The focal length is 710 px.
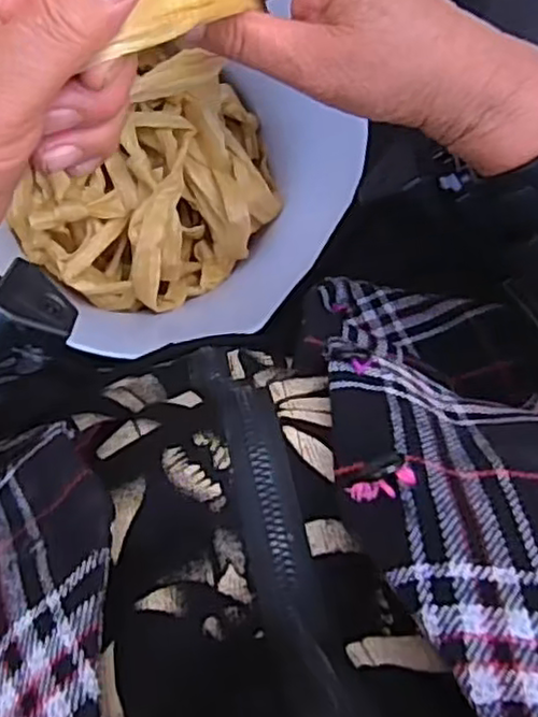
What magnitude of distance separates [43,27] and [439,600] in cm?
17.3

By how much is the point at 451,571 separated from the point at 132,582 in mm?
85

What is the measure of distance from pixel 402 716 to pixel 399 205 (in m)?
0.194

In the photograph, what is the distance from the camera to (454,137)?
0.866 ft

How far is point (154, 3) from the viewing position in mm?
191

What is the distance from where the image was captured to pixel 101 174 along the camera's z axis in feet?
2.065

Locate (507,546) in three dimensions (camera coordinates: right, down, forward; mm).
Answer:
(58, 44, 206)

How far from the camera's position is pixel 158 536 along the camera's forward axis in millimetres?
231

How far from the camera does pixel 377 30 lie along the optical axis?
0.236 metres

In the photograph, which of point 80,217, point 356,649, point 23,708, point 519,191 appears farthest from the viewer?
point 80,217

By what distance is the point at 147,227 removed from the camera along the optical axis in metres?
0.609

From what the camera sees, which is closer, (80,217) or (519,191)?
(519,191)

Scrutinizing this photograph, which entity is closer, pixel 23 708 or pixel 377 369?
pixel 23 708

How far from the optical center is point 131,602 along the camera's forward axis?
21.1 cm

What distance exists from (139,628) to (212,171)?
0.490 meters

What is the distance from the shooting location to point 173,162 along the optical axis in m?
0.616

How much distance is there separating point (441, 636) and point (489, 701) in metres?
0.014

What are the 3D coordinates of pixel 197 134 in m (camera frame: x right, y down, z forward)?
(-0.066, -0.208, 0.627)

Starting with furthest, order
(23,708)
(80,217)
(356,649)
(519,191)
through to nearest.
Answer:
1. (80,217)
2. (519,191)
3. (356,649)
4. (23,708)

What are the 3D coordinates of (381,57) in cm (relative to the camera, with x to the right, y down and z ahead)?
(3.9, -10.6, 24.1)

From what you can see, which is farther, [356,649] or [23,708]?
[356,649]

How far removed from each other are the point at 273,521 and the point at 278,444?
23 mm

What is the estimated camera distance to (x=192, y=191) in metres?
0.649
